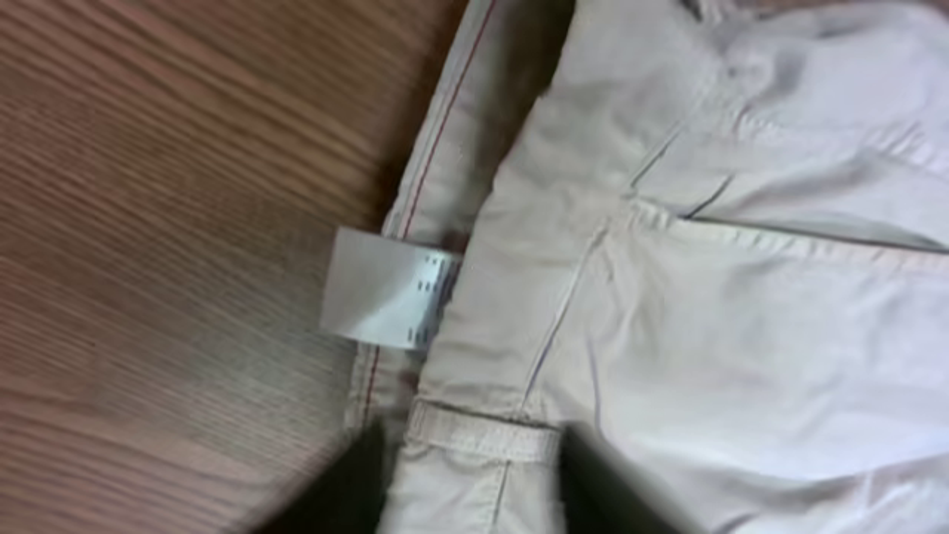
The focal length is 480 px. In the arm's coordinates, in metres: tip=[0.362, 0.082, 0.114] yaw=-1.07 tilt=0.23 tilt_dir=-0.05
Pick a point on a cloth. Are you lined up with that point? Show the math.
Cloth: pixel (700, 304)
Going straight down, the gripper lands at: (439, 272)
Offset right in the image: about 0.125 m
Offset up in the image: about -0.018 m
Image right, in the arm's axes = (cos(yaw), sin(yaw)) = (cos(-1.07), sin(-1.07)) = (0.480, -0.877)
Image up, in the arm's axes = (-sin(yaw), cos(yaw)) = (0.877, 0.480)
Move = offset right * image right + offset up * image up = 0.125 * (0.480, -0.877) + (-0.018) * (0.877, 0.480) = (0.044, -0.118) m
New position = tip + move = (0.362, 0.082) + (0.044, -0.118) = (0.406, -0.036) m
Distance to move = sqrt(0.044^2 + (-0.118)^2) = 0.126 m
Lined up (within 0.02 m)? 0.126 >= 0.02, so no
